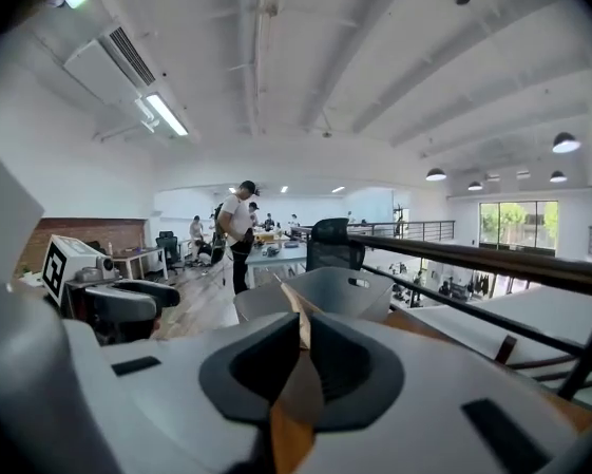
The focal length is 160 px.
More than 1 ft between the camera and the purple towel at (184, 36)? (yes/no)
no purple towel visible
